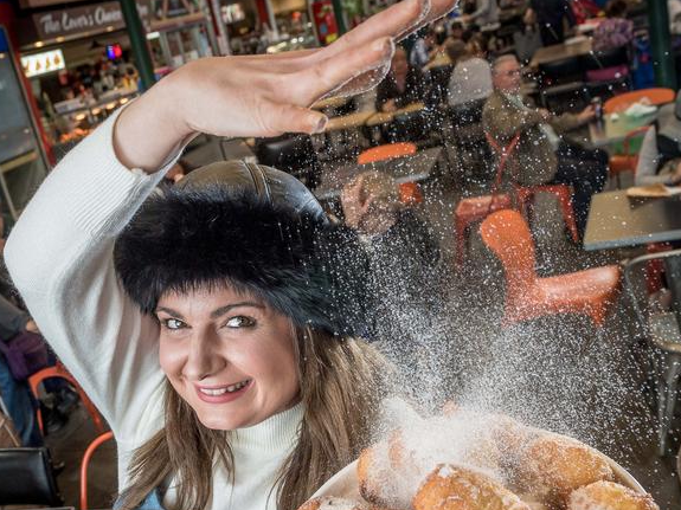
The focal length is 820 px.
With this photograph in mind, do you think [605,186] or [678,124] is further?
[605,186]

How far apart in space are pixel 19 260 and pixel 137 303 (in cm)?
25

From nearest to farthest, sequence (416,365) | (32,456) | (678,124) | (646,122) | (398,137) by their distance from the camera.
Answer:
(416,365), (32,456), (678,124), (646,122), (398,137)

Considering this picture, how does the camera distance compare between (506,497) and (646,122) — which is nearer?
(506,497)

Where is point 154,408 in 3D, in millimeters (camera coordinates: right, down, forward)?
(-380, 315, 1671)

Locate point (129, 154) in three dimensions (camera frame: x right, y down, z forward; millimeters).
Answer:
(-301, -144, 1172)

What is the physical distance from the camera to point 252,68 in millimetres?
1016

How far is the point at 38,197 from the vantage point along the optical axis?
129 centimetres

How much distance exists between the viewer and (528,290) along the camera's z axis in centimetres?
393

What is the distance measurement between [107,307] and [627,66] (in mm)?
8557

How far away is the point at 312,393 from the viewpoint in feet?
4.86

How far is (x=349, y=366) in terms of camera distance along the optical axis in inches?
60.5

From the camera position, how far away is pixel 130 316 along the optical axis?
1.57 metres

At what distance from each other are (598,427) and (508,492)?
1.63m

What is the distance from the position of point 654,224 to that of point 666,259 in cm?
41

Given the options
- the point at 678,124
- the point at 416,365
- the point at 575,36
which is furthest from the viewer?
the point at 575,36

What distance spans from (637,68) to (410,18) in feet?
30.4

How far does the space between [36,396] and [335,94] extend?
4701mm

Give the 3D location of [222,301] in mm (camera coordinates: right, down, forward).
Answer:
(-200, 78, 1381)

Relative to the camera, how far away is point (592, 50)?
930 centimetres

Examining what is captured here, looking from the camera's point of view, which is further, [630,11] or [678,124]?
[630,11]

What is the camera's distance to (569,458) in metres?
0.97

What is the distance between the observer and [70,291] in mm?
1386
